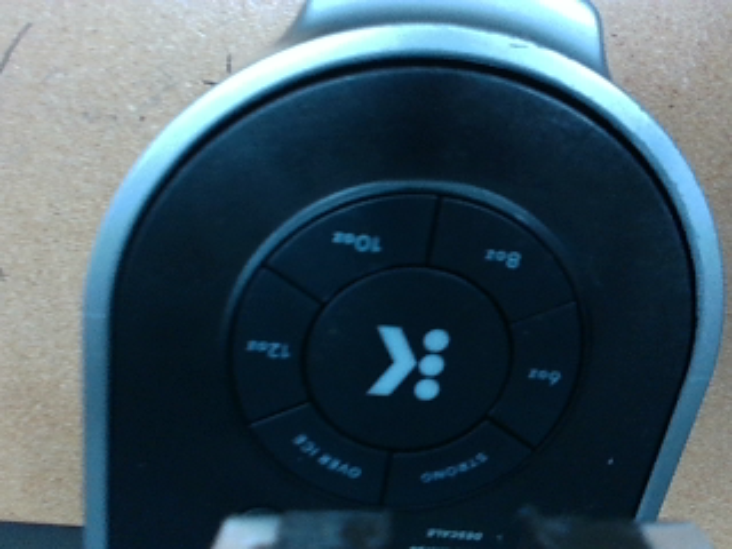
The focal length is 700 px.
I'm trying to figure out if pixel (655,431) or pixel (74,467) is closer to the camera. Which?
[A] pixel (655,431)
[B] pixel (74,467)
[A] pixel (655,431)
I'm trying to figure out if pixel (657,305) or pixel (37,300) is closer to the camera. Which?
[A] pixel (657,305)
[B] pixel (37,300)
[A] pixel (657,305)
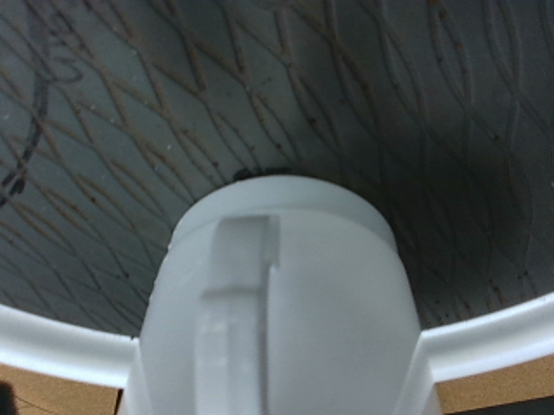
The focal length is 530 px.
I'm trying to figure out if pixel (362,31) or pixel (390,218) is closer to the camera. Which?
[A] pixel (362,31)
[B] pixel (390,218)
[A] pixel (362,31)
I'm trying to figure out if pixel (118,116) or pixel (246,348) is closer to the camera. Which?
[A] pixel (246,348)
[B] pixel (118,116)
[A] pixel (246,348)
